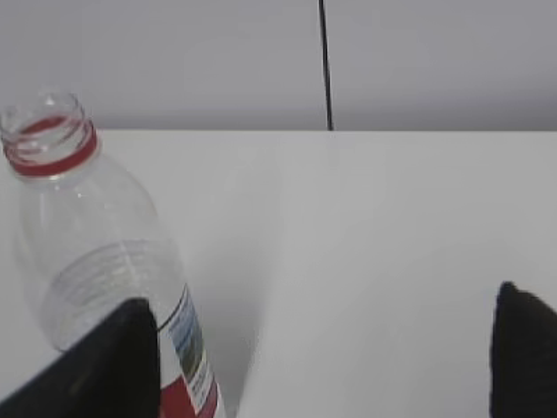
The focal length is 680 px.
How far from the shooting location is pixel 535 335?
10.2 centimetres

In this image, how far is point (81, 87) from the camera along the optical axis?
62.7cm

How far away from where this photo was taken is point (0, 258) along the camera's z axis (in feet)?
1.734

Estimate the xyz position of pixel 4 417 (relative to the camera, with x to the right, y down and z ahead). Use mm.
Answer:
(-32, 24, 85)

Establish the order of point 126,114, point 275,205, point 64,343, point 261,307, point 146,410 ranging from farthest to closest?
1. point 126,114
2. point 275,205
3. point 261,307
4. point 64,343
5. point 146,410

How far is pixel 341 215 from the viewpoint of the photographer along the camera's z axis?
0.518 m

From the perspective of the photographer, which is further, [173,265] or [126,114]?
[126,114]

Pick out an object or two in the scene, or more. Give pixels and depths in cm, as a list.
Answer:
- bottle (103, 287): 28.2 cm

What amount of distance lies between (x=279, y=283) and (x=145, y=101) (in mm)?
245

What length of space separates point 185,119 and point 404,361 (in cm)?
32.6

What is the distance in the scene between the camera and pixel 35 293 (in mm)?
284

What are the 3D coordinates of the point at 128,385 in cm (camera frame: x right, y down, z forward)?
(-2.2, 2.6, 10.6)

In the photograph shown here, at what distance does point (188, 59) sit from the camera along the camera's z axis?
0.592 meters

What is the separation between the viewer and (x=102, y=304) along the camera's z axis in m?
0.285

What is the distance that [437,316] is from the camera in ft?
1.431

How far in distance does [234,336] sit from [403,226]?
149 mm

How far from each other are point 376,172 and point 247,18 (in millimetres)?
164

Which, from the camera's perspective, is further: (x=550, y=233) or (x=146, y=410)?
(x=550, y=233)
